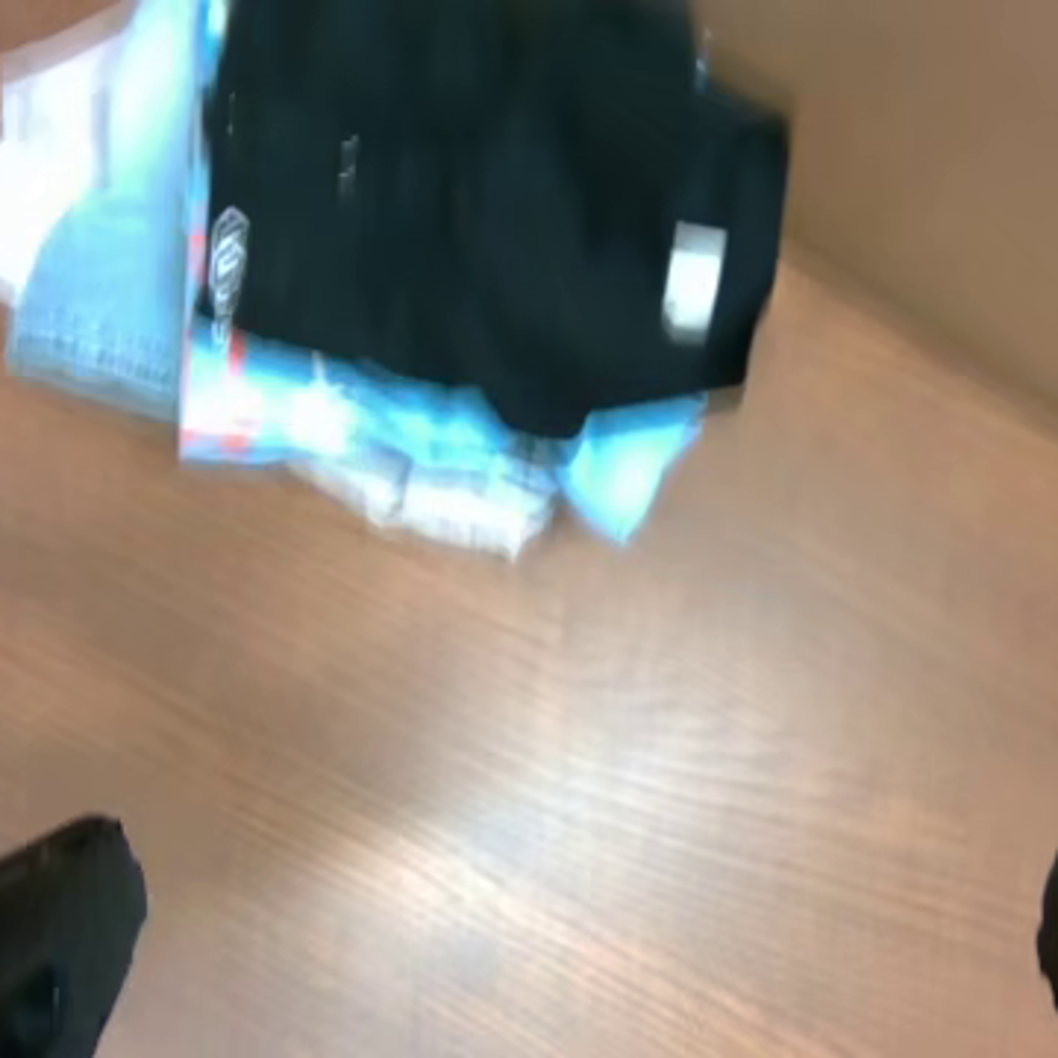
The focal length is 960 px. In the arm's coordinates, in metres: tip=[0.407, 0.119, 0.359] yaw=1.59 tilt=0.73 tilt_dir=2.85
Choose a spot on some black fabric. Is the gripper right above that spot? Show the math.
Black fabric: pixel (477, 148)
Spot straight below the gripper: (380, 778)
Error right in the picture ≈ 0.016 m
Error up in the picture ≈ 0.240 m
Picture right, in the arm's axes = (cos(yaw), sin(yaw)) = (cos(1.59), sin(1.59)) = (-0.019, 1.000)
Picture up, in the arm's axes = (-sin(yaw), cos(yaw)) = (-1.000, -0.019)
Move = error right * picture right + error up * picture up = 0.016 * (-0.019, 1.000) + 0.240 * (-1.000, -0.019) = (-0.240, 0.011) m
Target = tip + move = (0.407, 0.119) + (-0.240, 0.011) = (0.167, 0.130) m
Distance to move = sqrt((-0.240)^2 + 0.011^2) = 0.240 m
Lined up (within 0.02 m)? 0.240 >= 0.02, so no
